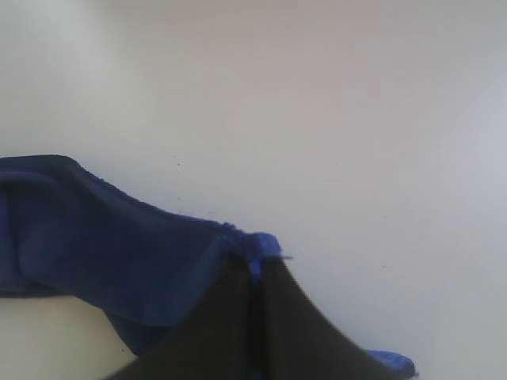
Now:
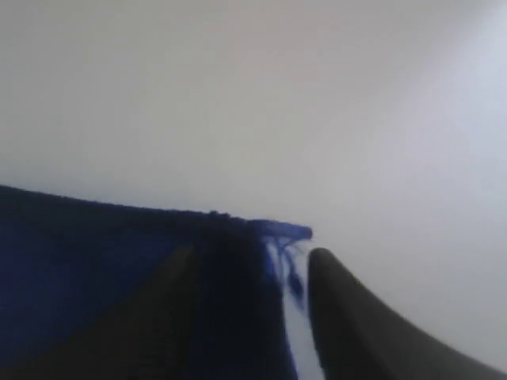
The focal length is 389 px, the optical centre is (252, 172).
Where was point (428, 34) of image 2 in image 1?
[469, 52]
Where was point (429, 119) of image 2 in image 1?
[466, 95]
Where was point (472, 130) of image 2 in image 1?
[489, 98]
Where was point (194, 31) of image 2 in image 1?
[348, 63]
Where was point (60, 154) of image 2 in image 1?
[302, 117]
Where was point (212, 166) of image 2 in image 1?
[360, 119]
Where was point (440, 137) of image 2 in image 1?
[470, 102]
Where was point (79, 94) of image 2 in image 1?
[305, 94]
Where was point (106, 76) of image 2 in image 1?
[314, 86]
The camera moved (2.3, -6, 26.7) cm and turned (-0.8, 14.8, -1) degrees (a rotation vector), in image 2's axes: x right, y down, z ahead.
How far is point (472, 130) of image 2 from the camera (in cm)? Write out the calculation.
Same point in image 1: (489, 98)
Lens distortion: small
Without the rotation = (489, 98) rotated by (0.8, -14.8, 1) degrees = (369, 104)
Disparity in x = 369 − 472 = -103 px
Pixels from centre = 369 − 252 = 117 px
Depth = (focal length × move right − pixels from centre × move ahead) ÷ disparity = (389 × 2.3 − 117 × 26.7) ÷ (-103) = (894.7 − 3123.9) ÷ (-103) = -2229.2 ÷ (-103) = 21.6 cm
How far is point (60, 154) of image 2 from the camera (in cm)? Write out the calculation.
Same point in image 1: (302, 117)
Lens distortion: small
Without the rotation = (302, 117) rotated by (0.8, -14.8, 1) degrees = (202, 111)
Disparity in x = 202 − 60 = 142 px
Pixels from centre = 202 − 252 = -50 px
Depth = (focal length × move right − pixels from centre × move ahead) ÷ disparity = (389 × 2.3 − (-50) × 26.7) ÷ 142 = (894.7 − (-1335)) ÷ 142 = 2229.7 ÷ 142 = 15.7 cm
